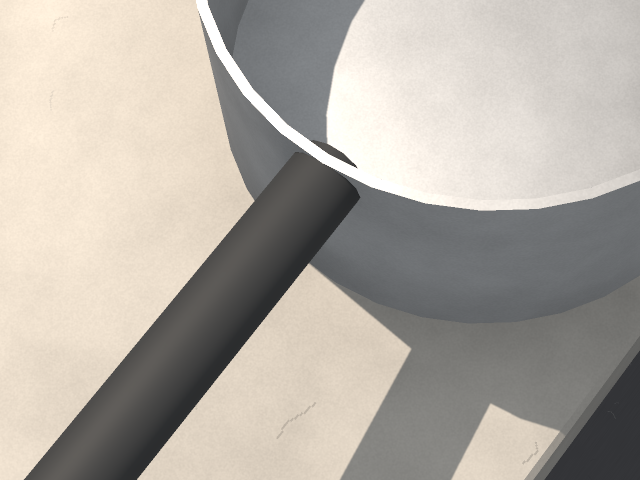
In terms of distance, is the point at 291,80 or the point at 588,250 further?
the point at 291,80

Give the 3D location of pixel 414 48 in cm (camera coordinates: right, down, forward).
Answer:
(3.0, -6.1, 66.3)

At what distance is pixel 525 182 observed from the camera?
2.115ft

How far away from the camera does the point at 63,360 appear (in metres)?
0.63

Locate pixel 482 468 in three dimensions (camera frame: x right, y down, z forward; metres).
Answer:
(0.048, 0.068, 0.615)

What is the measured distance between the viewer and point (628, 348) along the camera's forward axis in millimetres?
629

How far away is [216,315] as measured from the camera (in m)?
0.52

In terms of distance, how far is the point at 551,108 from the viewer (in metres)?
0.65

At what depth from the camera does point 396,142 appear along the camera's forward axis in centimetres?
65.1

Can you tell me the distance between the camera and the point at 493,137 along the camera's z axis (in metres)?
0.65

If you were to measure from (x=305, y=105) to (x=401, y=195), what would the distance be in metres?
0.12

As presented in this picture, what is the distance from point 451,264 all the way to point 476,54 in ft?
0.34

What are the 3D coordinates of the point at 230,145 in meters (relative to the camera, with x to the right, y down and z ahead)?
(-0.028, -0.030, 0.650)

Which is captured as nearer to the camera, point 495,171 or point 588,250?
point 588,250

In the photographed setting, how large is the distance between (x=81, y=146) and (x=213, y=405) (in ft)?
0.32

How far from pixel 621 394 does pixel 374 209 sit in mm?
791

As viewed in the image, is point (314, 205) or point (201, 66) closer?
point (314, 205)

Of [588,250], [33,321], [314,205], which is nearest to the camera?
[314,205]

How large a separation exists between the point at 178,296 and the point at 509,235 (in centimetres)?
9.4

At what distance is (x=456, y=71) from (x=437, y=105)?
0.53 inches

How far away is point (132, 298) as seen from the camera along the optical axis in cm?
63.8

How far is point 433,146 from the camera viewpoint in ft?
2.13

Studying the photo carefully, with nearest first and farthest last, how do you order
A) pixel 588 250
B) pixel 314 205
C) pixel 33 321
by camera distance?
pixel 314 205
pixel 588 250
pixel 33 321
